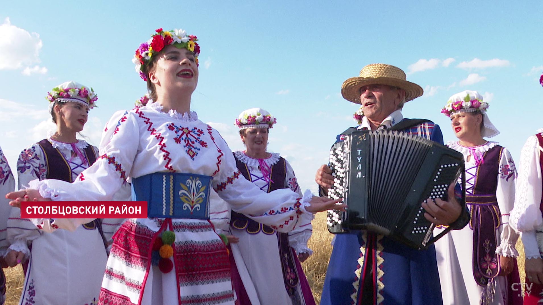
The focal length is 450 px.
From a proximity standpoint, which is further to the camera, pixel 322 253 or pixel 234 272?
pixel 322 253

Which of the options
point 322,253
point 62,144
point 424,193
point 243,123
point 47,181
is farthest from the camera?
point 322,253

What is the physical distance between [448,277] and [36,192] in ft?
12.3

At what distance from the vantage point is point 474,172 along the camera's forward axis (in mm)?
4559

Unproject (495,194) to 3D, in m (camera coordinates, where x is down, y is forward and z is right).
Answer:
(0.41, 4.50, 2.24)

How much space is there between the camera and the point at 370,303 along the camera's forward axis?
278 centimetres

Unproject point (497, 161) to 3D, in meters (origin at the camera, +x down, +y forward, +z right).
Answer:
(0.09, 4.48, 2.24)

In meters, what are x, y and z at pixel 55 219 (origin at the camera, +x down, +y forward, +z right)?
(0.31, 2.09, -1.00)

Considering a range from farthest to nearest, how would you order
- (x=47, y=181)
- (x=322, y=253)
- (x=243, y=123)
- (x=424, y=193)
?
(x=322, y=253)
(x=243, y=123)
(x=424, y=193)
(x=47, y=181)

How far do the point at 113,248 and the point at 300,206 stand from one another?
1061mm

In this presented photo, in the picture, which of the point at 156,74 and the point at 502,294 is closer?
the point at 156,74

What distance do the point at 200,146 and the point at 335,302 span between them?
129cm

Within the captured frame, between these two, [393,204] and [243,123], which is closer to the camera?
[393,204]

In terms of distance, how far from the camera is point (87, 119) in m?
4.60

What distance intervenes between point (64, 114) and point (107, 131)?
242 centimetres

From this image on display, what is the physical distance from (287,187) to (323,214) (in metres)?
20.0

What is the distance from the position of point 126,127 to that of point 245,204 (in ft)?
2.72

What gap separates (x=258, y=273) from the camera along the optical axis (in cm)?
433

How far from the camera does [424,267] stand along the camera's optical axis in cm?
274

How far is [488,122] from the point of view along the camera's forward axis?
15.7ft

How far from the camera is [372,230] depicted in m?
2.69

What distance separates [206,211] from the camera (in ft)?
8.18

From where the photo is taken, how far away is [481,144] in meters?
4.73
